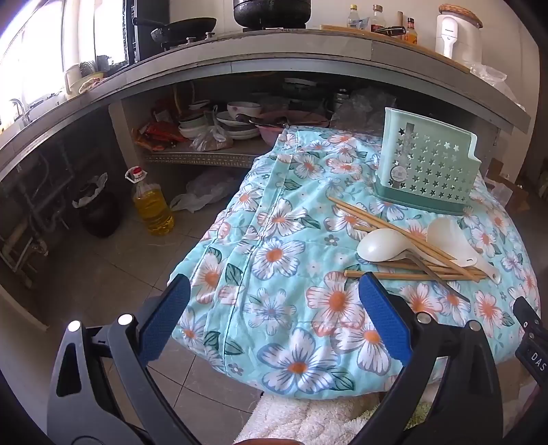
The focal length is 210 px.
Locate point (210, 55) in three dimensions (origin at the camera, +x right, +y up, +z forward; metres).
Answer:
(-0.174, 0.433, 0.420)

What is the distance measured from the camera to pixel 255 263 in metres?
0.228

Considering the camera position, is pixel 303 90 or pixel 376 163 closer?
pixel 376 163

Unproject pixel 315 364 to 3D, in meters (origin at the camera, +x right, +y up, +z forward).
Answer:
(0.036, -0.129, 0.150)

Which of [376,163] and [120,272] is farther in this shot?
[120,272]

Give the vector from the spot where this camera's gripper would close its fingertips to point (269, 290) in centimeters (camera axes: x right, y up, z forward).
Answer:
(-0.5, -3.8, 7.2)

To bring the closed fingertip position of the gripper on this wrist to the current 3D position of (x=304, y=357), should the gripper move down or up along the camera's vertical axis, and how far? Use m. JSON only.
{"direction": "down", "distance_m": 0.090}

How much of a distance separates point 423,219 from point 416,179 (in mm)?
61

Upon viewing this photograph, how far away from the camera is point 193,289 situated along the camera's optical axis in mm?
202

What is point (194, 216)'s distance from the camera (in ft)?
3.317

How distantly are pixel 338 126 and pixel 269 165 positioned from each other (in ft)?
1.253

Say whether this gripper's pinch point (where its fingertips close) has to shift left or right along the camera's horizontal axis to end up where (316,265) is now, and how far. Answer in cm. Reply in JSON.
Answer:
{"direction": "right", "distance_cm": 4.5}

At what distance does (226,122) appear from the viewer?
0.747 metres

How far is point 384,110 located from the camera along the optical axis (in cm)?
57.4

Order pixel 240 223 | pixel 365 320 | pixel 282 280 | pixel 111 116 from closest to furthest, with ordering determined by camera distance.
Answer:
pixel 365 320 → pixel 282 280 → pixel 240 223 → pixel 111 116

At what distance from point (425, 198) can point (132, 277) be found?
102.5 centimetres

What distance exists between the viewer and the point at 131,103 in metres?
0.671

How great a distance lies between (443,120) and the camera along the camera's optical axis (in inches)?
21.43

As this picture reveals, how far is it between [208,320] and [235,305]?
0.032m

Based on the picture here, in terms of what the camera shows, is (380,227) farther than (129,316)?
Yes

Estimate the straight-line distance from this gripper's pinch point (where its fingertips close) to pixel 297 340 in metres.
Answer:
0.088

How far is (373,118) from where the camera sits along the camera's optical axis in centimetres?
59.7

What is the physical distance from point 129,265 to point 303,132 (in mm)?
911

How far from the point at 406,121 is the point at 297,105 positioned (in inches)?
27.59

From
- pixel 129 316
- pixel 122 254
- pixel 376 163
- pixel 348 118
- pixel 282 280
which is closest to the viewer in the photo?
pixel 129 316

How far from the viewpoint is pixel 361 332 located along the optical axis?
165 millimetres

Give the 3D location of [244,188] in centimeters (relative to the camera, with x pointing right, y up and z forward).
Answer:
(-5.1, 4.9, 34.9)
